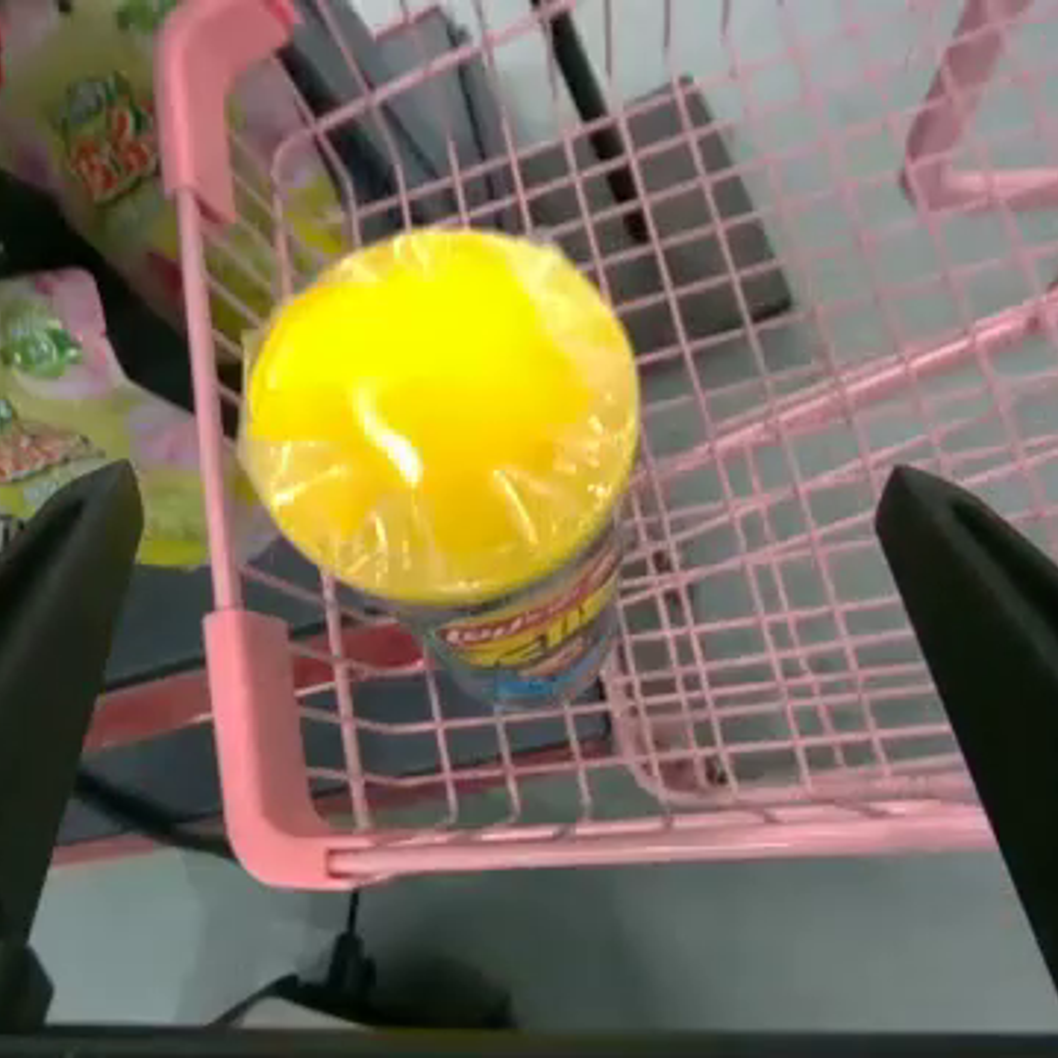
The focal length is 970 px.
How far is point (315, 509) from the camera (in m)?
0.169
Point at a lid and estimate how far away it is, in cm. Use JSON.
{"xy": [442, 412], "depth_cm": 16.8}
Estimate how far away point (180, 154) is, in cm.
33.6
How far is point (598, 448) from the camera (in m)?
0.169
